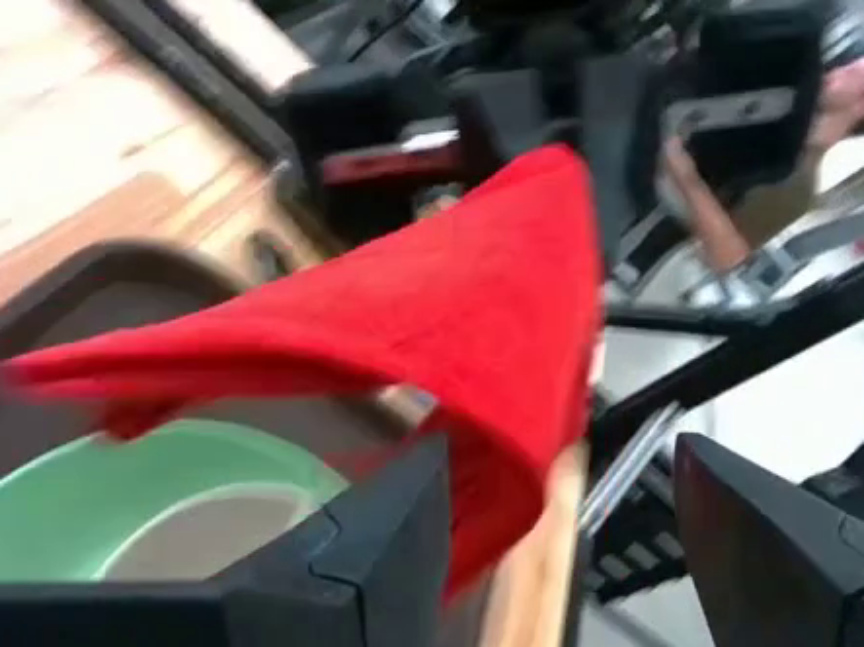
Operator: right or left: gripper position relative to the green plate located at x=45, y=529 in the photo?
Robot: right
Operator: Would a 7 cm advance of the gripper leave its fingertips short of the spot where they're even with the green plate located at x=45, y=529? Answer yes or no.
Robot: yes
